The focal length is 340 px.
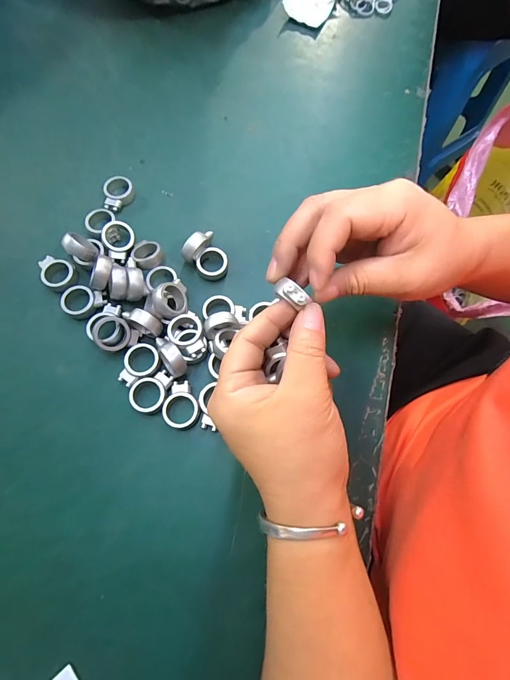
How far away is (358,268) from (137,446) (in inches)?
7.59

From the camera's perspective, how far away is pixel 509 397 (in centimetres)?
19.6

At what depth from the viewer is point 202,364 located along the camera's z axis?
0.854 ft

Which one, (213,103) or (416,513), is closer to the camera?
(416,513)

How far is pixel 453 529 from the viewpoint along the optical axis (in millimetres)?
165

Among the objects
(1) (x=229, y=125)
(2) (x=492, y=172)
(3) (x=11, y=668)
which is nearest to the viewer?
(3) (x=11, y=668)

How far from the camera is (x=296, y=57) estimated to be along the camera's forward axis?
1.220 feet

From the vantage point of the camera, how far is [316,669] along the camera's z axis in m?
0.147

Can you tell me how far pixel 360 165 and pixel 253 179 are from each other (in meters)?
0.106

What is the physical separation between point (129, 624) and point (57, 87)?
1.600 ft

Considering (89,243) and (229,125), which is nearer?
(89,243)

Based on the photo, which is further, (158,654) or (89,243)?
(89,243)

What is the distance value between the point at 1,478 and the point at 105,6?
50.1 centimetres

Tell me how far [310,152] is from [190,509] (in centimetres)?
33.1

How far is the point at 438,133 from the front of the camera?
960mm

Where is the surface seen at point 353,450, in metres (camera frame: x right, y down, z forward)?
(0.071, 0.080, 0.241)

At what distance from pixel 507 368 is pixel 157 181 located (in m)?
0.320

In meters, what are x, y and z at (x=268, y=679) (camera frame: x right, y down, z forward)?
(0.006, 0.160, 0.158)

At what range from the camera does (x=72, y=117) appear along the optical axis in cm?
34.4

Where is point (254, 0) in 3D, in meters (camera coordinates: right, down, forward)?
(-0.001, -0.396, 0.391)

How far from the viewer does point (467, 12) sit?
2.268 ft

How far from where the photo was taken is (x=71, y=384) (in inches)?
9.93

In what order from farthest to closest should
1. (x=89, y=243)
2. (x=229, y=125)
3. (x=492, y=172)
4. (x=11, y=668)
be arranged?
(x=492, y=172) > (x=229, y=125) > (x=89, y=243) > (x=11, y=668)
